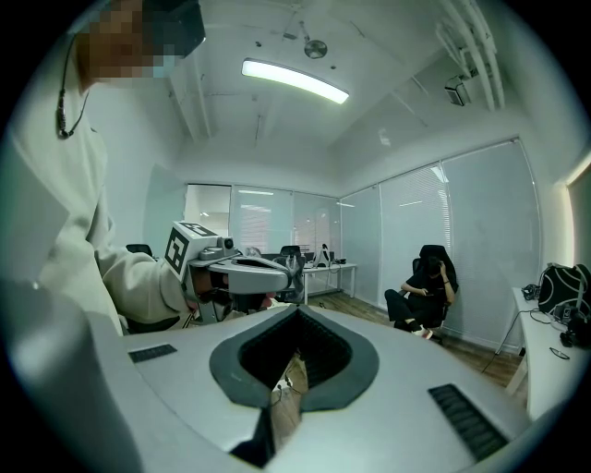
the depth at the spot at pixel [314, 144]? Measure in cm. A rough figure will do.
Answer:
300 cm
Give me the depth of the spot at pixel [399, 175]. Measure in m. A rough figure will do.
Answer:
1.89 m
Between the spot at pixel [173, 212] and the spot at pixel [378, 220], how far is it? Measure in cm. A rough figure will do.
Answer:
372 cm
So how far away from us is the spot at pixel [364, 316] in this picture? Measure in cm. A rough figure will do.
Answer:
198 cm
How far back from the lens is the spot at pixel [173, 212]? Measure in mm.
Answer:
1998 mm
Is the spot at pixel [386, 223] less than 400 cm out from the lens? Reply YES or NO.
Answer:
YES
